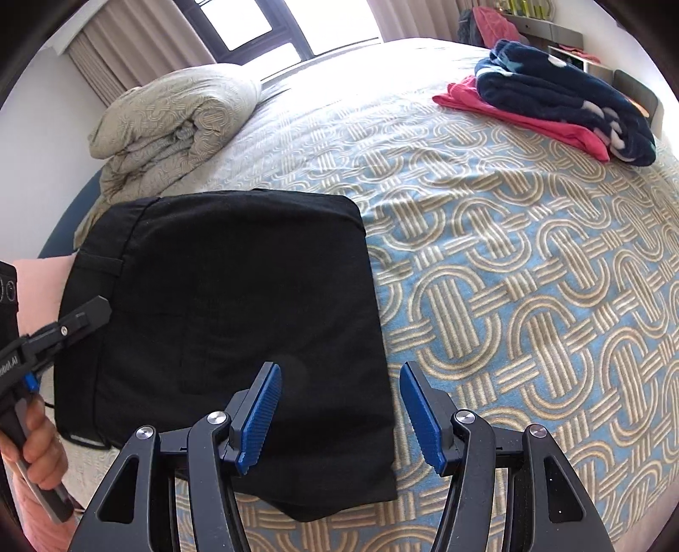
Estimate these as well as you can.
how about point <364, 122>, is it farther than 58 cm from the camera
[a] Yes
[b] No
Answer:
[b] No
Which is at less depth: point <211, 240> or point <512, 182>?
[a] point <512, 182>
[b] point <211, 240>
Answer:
[b] point <211, 240>
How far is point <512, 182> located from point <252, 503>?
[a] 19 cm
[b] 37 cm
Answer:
[b] 37 cm
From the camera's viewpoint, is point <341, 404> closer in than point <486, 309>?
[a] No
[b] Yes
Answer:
[b] Yes
